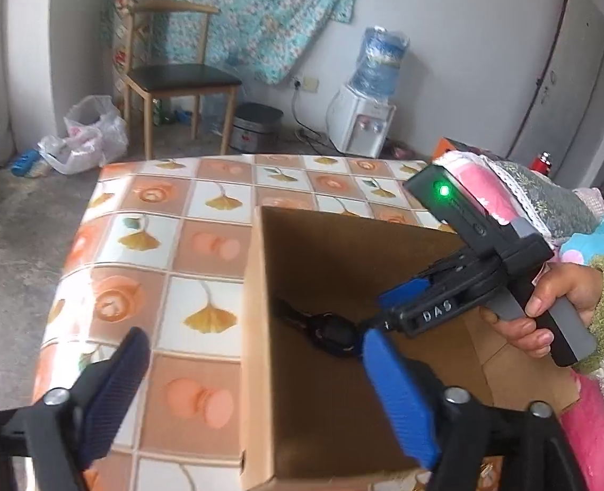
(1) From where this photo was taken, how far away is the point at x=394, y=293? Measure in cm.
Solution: Around 31.9 cm.
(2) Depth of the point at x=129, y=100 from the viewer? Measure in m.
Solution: It's about 1.187 m away.
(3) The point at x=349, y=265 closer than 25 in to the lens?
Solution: yep
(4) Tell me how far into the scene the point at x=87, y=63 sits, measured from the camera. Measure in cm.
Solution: About 118.2 cm.
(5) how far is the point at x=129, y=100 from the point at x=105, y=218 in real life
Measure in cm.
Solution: 112.1 cm or so.
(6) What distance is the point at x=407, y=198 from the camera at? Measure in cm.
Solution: The point at x=407, y=198 sits about 60.7 cm away.
